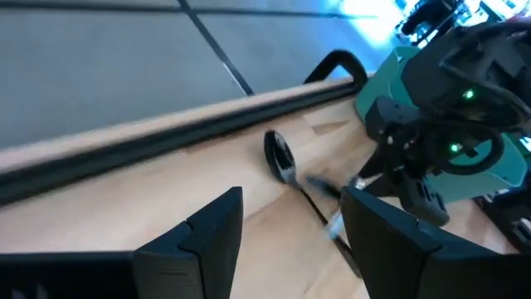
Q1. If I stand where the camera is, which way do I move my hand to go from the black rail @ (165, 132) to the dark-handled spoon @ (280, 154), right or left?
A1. Right.

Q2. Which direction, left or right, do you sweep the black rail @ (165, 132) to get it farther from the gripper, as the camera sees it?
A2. Left.

